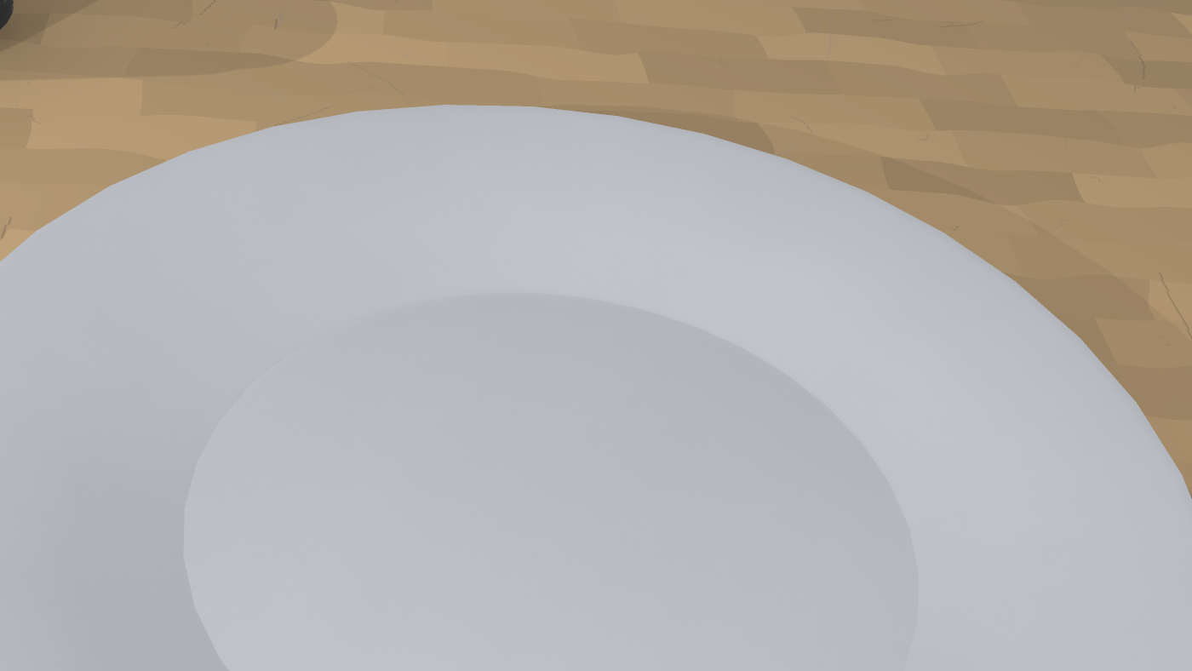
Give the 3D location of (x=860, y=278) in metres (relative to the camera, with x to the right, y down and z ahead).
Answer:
(0.063, -0.014, 0.388)

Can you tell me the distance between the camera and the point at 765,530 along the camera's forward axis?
333mm

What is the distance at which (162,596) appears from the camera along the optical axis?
29.7cm

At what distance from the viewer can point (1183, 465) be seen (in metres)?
0.37

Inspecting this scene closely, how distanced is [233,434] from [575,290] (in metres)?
0.09

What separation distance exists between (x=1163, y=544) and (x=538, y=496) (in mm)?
125

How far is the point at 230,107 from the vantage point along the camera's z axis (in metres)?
0.44

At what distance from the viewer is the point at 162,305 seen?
1.150ft

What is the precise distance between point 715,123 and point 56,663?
0.25m

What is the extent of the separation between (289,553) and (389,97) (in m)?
0.18

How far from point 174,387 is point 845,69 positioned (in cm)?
24.6

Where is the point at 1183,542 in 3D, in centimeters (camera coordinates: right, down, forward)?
(11.6, 4.1, 32.1)

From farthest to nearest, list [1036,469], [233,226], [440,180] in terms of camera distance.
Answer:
[440,180] > [233,226] > [1036,469]

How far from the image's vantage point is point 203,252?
1.193ft

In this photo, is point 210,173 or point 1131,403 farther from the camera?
point 210,173

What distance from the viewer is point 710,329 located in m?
0.38

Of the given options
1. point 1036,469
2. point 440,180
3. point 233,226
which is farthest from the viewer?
point 440,180

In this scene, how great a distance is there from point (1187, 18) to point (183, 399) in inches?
15.02

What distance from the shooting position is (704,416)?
358mm

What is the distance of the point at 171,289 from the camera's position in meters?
0.35

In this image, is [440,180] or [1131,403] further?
[440,180]

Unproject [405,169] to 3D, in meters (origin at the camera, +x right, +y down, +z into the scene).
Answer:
(-0.046, -0.040, 0.396)
